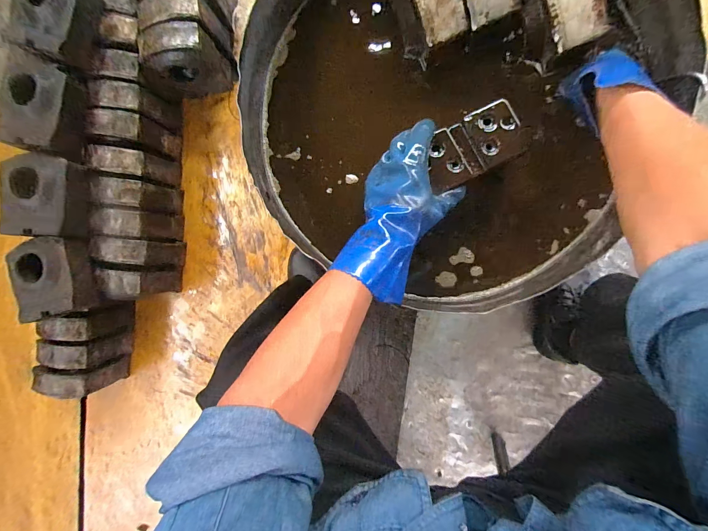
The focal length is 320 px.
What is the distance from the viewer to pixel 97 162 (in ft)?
2.448

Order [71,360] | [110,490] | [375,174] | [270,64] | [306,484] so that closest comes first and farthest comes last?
[306,484] → [375,174] → [270,64] → [71,360] → [110,490]

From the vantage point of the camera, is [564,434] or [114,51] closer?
[564,434]

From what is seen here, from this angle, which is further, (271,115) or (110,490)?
(110,490)

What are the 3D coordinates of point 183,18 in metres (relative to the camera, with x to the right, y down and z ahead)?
(-0.390, -0.563, 0.730)

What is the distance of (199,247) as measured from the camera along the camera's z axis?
0.945 meters

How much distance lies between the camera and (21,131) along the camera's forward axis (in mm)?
682

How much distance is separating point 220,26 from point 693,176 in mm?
981

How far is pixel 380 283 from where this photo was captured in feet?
1.228

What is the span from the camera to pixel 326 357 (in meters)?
0.309

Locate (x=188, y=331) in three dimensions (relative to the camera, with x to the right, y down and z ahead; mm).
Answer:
(-504, 203, 967)

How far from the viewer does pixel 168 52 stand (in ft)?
2.455

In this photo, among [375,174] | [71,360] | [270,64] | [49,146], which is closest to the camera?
[375,174]

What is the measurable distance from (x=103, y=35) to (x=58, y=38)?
92mm

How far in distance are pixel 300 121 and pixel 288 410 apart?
50.4cm

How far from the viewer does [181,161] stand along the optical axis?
0.910 meters

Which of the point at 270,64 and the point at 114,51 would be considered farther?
the point at 114,51

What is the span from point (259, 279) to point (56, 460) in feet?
2.989

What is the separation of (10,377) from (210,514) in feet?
4.904

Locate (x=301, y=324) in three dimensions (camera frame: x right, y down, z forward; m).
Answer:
(-0.052, 0.059, 0.318)

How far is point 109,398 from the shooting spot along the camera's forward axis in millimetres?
1007

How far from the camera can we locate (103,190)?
0.758 m

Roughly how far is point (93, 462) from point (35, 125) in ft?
3.402
